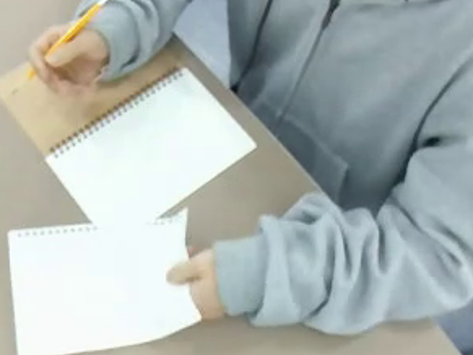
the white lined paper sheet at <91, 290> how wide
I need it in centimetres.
16.7 centimetres

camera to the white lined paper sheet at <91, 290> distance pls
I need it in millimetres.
632 millimetres

